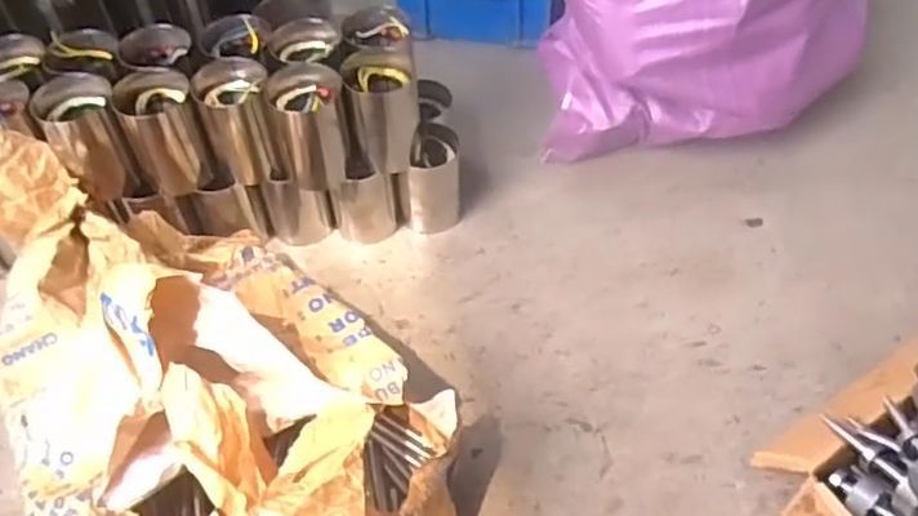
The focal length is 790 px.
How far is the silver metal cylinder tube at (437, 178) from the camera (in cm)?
110.0
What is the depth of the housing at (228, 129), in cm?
101.0
